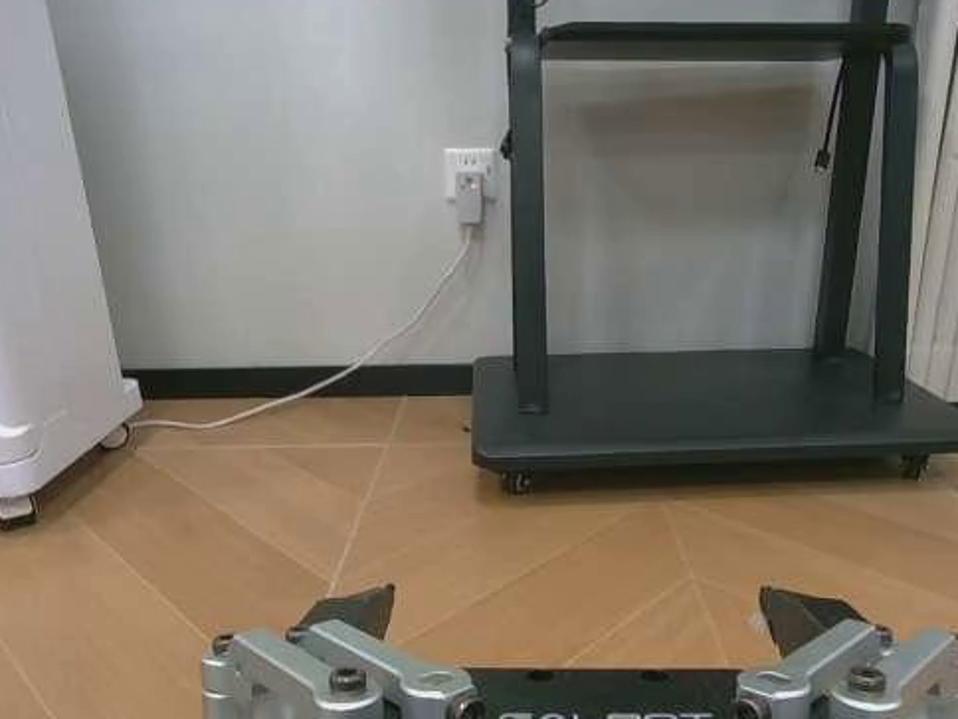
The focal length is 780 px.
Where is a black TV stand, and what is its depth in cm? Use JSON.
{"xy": [636, 409], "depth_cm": 113.0}
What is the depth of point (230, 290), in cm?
137.9
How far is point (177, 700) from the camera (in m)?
0.682
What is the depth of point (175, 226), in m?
1.336
